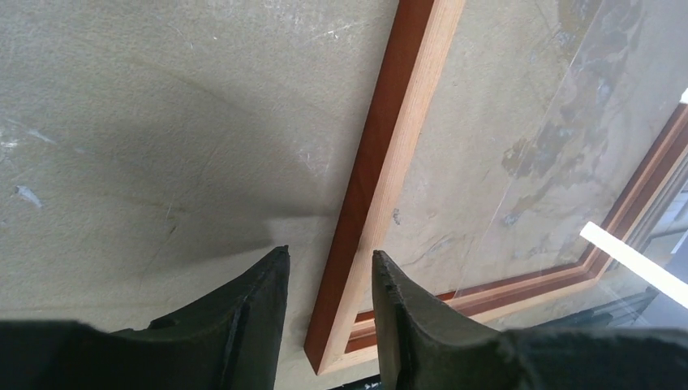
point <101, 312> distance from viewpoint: 131 millimeters.
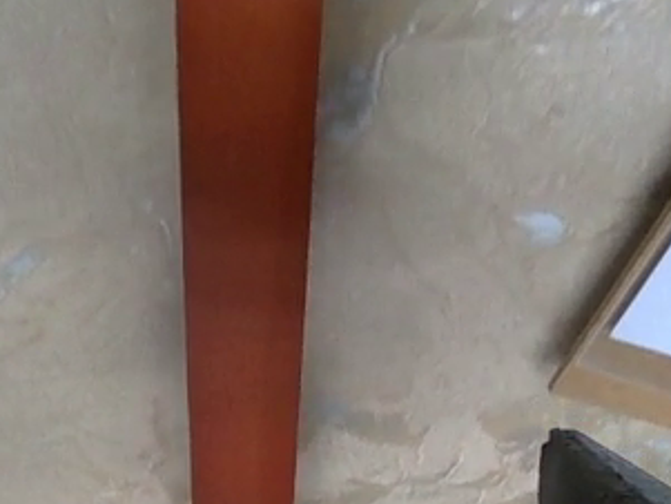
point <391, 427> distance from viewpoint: 205 millimeters.
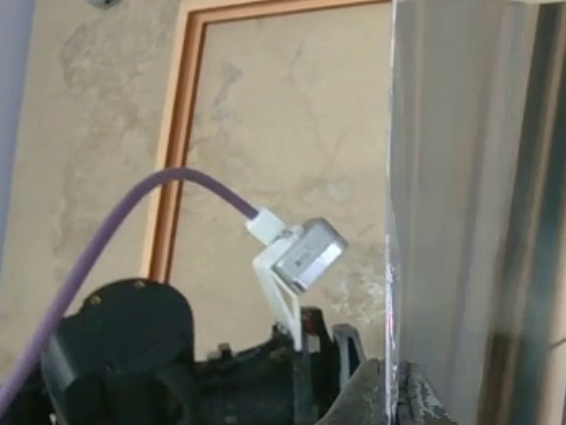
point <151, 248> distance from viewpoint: 707 millimeters.
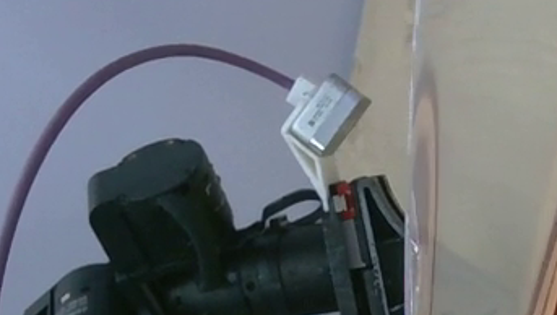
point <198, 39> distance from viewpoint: 726 millimeters.
